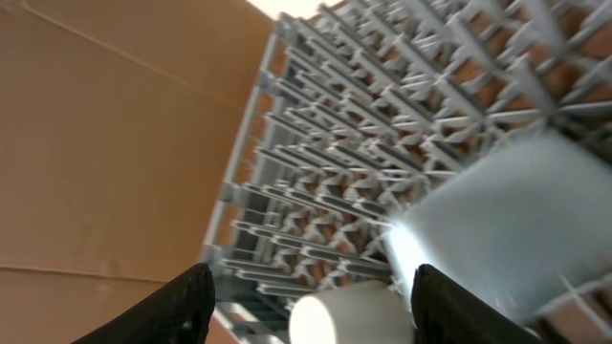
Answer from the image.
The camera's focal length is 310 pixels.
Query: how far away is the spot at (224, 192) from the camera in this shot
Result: About 470 millimeters.
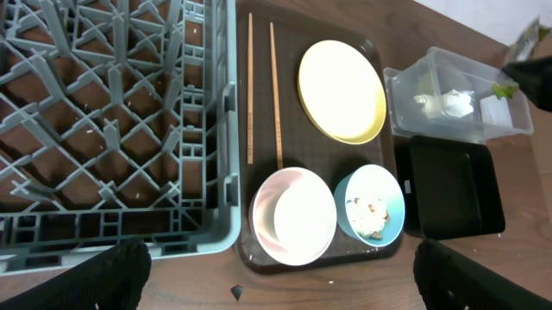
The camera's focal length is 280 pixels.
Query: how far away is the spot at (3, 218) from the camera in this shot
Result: About 248 millimeters.
